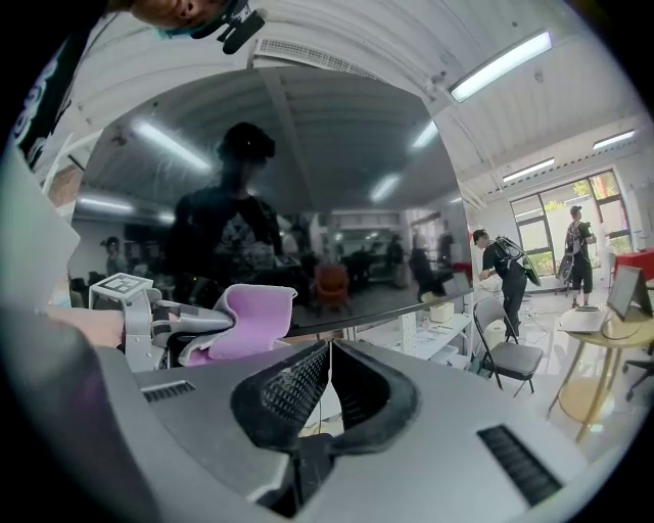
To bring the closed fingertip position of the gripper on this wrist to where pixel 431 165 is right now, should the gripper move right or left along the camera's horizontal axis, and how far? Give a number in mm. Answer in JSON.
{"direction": "right", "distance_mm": 277}

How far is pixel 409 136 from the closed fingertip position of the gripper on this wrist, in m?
0.501

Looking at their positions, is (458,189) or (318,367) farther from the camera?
(458,189)

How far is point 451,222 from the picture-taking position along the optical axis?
13.25 inches

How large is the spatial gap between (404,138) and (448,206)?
213 millimetres

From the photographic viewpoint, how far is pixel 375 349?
3.38 inches

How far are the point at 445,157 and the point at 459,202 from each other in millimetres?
149

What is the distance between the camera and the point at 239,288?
19.8 cm

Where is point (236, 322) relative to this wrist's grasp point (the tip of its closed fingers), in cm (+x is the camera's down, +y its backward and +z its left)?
(2.6, -7.8, 12.1)

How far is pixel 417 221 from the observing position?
1.008ft

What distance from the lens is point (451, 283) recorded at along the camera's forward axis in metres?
0.320

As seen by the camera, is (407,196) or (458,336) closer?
(407,196)

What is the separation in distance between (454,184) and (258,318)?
1.900ft

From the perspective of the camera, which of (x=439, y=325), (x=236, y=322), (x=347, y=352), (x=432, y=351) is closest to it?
(x=347, y=352)

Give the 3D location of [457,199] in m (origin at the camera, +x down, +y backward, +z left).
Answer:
(-0.184, -0.353, -0.359)

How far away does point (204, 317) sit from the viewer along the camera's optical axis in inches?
6.14

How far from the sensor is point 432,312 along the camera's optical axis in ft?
3.981

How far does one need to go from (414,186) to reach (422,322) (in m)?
1.252

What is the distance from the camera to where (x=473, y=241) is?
4.918 ft

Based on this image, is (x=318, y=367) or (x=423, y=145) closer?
(x=318, y=367)

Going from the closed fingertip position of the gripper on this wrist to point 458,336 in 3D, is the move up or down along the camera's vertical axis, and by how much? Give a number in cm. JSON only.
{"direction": "down", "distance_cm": 71.0}

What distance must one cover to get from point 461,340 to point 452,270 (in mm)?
1621

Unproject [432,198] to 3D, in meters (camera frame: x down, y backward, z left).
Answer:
(-0.160, -0.324, -0.247)

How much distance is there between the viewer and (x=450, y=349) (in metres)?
0.882

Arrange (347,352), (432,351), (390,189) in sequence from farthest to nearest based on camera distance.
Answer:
1. (432,351)
2. (390,189)
3. (347,352)

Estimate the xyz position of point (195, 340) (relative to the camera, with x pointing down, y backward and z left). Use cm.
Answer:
(9.0, -13.7, 15.9)

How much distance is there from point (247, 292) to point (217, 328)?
6.3 cm
